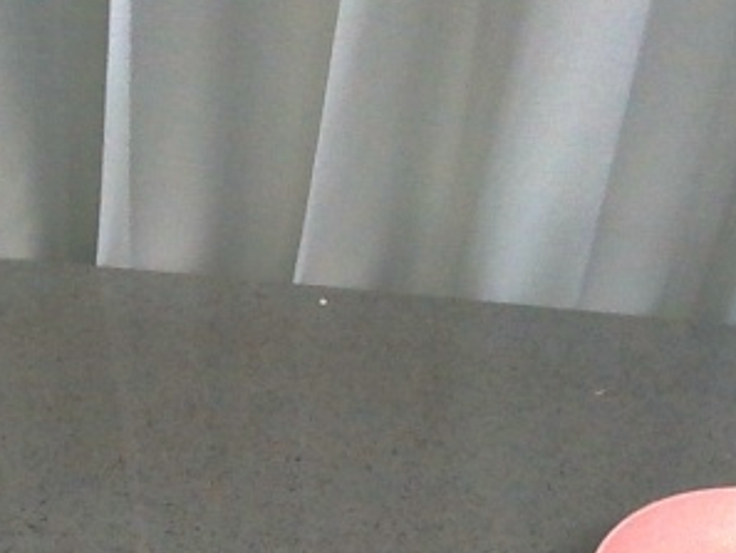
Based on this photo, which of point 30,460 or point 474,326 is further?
point 474,326

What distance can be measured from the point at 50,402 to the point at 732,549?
1.228ft

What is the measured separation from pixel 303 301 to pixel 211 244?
8.5 centimetres

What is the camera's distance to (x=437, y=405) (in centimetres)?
59.9

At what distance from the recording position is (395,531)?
483mm

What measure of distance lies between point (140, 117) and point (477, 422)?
31.3cm

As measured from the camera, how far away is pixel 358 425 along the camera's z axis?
571 mm

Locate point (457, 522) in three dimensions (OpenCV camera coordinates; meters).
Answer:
(0.044, 0.123, 0.496)

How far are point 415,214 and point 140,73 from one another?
8.55 inches

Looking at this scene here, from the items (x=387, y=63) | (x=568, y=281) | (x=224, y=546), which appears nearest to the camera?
(x=224, y=546)

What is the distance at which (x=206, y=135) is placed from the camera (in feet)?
2.318

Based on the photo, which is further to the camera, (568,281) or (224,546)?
(568,281)

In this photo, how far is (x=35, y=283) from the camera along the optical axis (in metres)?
0.726

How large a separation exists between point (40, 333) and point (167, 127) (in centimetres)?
16.9

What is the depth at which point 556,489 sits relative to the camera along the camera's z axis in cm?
52.9

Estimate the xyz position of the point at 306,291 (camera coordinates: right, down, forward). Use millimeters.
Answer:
(-47, 12, 748)

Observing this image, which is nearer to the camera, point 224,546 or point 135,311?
point 224,546

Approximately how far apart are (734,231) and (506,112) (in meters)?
0.180

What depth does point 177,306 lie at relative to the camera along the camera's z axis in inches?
27.81

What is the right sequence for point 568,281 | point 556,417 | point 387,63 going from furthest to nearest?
1. point 568,281
2. point 387,63
3. point 556,417

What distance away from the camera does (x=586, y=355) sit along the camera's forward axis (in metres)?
0.680

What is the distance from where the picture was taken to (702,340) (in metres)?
0.716

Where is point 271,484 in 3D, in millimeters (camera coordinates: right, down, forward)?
(-51, 109, 511)
